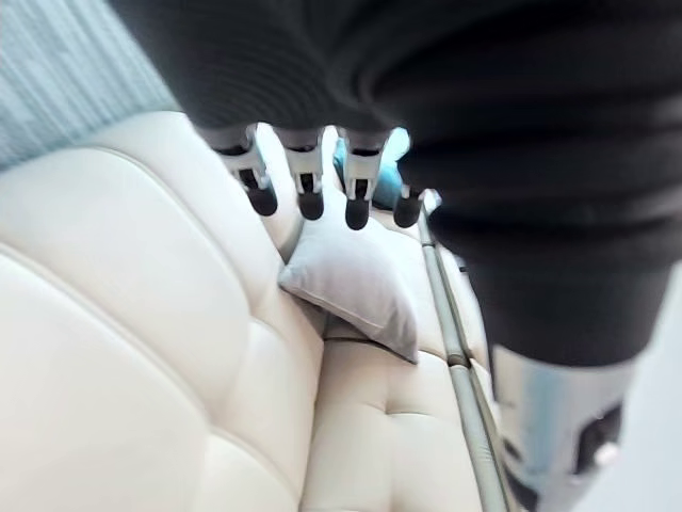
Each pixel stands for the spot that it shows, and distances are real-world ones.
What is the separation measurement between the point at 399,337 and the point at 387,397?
0.14m

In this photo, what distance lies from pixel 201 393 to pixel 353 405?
375 mm

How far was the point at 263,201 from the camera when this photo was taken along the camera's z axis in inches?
6.91

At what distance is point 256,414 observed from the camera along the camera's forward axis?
1.572 ft

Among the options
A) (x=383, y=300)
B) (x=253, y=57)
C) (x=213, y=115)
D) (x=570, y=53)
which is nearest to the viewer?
(x=570, y=53)

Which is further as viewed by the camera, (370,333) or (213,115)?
(370,333)

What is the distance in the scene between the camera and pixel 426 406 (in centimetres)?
75.2

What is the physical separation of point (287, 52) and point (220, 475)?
0.47m

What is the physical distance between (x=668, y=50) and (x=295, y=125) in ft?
0.25

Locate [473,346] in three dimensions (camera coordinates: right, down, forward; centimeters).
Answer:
(35.4, 22.2, 89.5)

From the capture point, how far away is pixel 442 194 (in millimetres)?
64

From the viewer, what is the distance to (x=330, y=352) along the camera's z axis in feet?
2.51

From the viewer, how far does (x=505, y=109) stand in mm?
50

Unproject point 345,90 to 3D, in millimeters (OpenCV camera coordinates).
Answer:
(0, -37, 67)

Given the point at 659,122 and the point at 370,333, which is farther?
the point at 370,333

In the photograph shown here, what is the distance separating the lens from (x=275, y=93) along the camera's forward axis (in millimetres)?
76

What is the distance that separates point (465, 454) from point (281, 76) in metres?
0.83

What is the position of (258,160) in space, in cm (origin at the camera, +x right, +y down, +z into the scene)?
(-3.9, -4.6, 14.0)

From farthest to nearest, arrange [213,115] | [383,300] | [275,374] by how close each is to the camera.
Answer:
1. [383,300]
2. [275,374]
3. [213,115]

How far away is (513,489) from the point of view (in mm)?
82

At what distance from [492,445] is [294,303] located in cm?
53.8

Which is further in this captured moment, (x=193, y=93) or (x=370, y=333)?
(x=370, y=333)

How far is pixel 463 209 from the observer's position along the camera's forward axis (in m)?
0.06
